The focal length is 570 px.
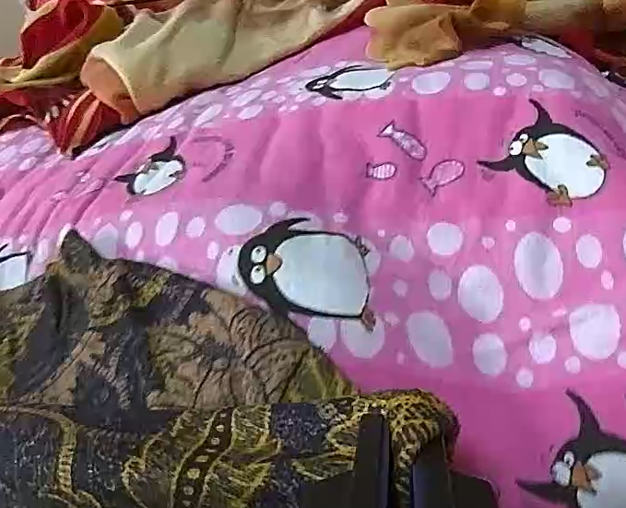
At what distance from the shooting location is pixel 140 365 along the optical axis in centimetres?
20.2

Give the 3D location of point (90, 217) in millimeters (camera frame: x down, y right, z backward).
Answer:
(-19, -112, -269)

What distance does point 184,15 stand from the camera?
0.363m

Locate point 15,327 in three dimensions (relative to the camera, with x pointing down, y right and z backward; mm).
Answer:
(33, -148, -250)

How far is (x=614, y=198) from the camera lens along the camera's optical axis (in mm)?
188

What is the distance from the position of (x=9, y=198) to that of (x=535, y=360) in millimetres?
319

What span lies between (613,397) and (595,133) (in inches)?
4.43

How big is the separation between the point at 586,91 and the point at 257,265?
0.168 metres

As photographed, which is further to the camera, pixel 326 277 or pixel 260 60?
pixel 260 60

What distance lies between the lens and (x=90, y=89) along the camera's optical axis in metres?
0.353

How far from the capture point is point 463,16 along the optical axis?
288 mm

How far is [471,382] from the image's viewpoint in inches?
7.09

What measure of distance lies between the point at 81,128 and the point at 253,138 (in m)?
0.158

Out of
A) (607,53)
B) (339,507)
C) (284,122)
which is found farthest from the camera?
(607,53)

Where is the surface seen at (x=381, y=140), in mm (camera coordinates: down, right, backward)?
(-50, 29, -246)

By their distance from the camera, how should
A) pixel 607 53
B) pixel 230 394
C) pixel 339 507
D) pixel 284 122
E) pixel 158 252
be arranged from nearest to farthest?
pixel 339 507, pixel 230 394, pixel 158 252, pixel 284 122, pixel 607 53

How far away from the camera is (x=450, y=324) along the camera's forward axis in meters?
0.194

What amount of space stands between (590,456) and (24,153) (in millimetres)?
397

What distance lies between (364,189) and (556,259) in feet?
0.274

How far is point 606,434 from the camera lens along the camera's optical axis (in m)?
0.149

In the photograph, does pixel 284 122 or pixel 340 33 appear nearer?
pixel 284 122

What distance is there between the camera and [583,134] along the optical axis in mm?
209

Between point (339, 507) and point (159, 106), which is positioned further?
point (159, 106)
